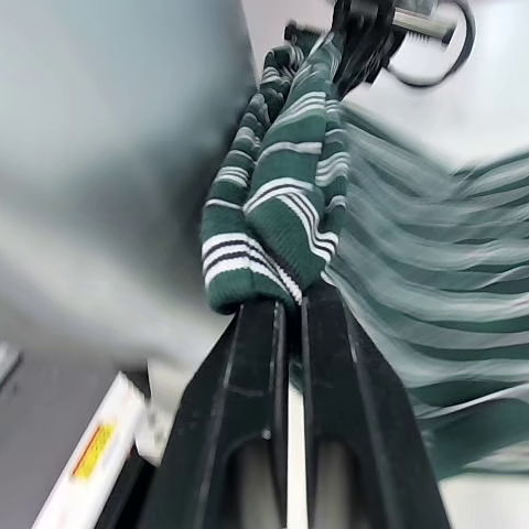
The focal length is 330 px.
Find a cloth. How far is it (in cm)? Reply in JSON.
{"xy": [274, 206], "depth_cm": 8.8}
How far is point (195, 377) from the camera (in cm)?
6.5
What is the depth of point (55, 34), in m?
0.111
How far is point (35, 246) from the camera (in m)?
0.125
